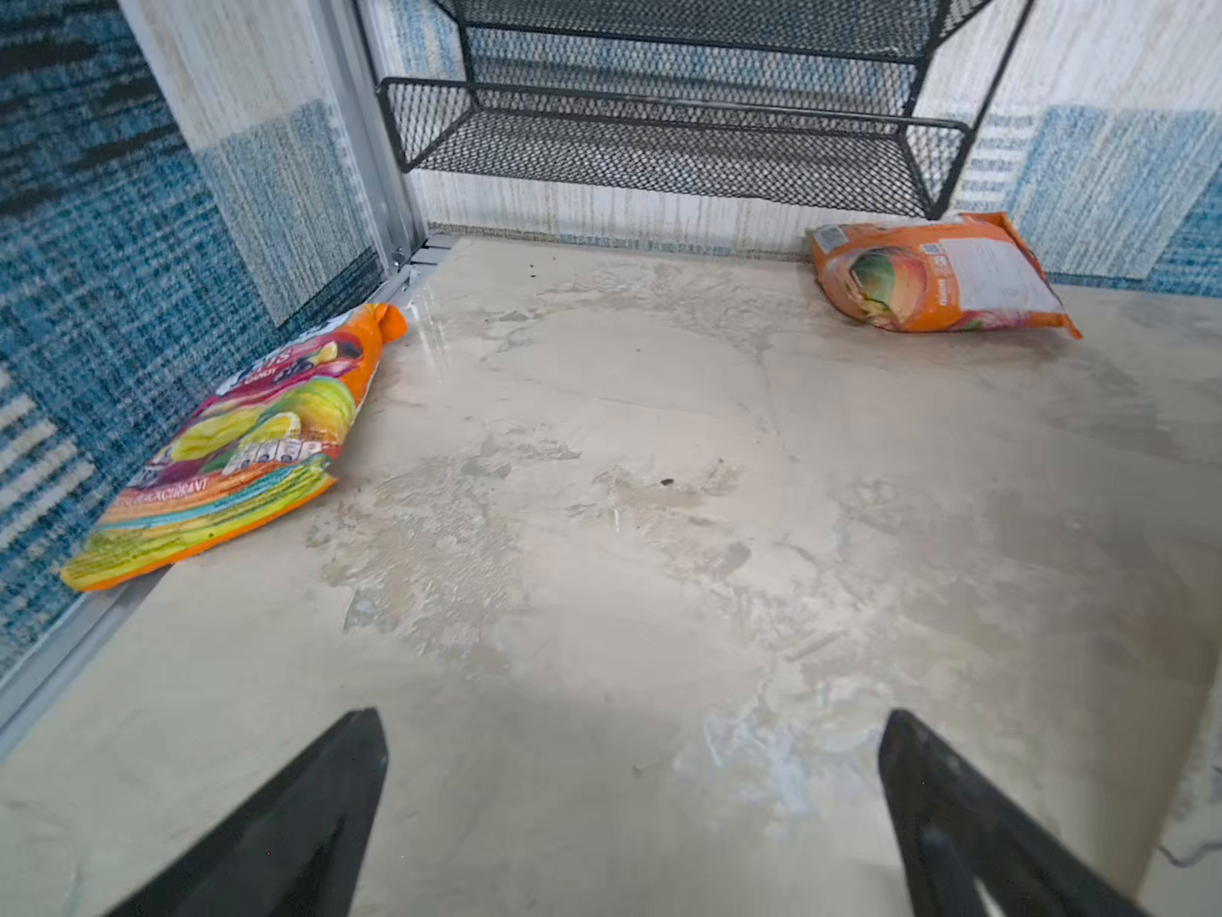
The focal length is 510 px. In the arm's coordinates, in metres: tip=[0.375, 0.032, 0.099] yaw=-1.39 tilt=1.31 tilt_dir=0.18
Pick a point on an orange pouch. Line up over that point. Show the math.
Orange pouch: at (932, 275)
Going straight down, the gripper lands at: (616, 858)
Offset right in the picture ≈ 0.203 m
Offset up in the picture ≈ 0.276 m
Picture right, in the arm's axes = (cos(yaw), sin(yaw)) = (cos(-1.39), sin(-1.39)) = (0.180, -0.984)
Picture up, in the arm's axes = (-sin(yaw), cos(yaw)) = (0.984, 0.180)
Move = offset right × picture right + offset up × picture up = 0.203 × (0.180, -0.984) + 0.276 × (0.984, 0.180) = (0.308, -0.150) m
Goal = tip + move = (0.375, 0.032) + (0.308, -0.150) = (0.683, -0.118) m
Distance to move = √(0.308² + (-0.150)²) = 0.343 m
Already lined up (within 0.02 m)? 0.343 ≥ 0.02, so no
